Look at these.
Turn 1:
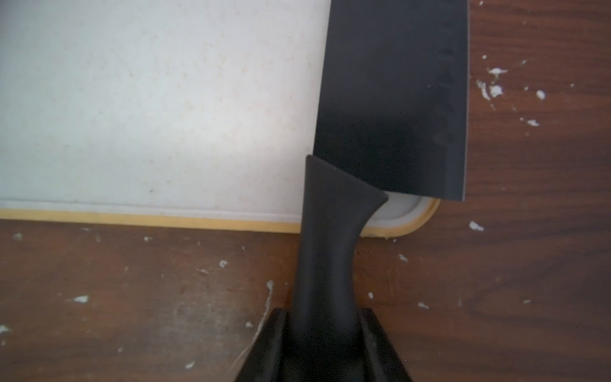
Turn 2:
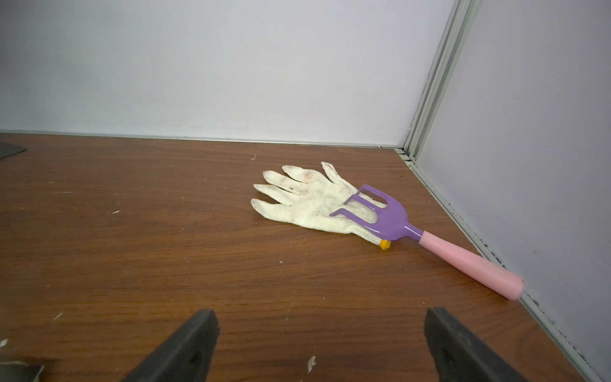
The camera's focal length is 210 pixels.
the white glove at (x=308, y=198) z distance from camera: 32 cm
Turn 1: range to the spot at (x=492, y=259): 11 cm
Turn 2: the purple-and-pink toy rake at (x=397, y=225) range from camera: 27 cm
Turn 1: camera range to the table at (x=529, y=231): 11 cm
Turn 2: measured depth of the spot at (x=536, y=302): 28 cm
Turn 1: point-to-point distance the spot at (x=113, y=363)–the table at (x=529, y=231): 21 cm
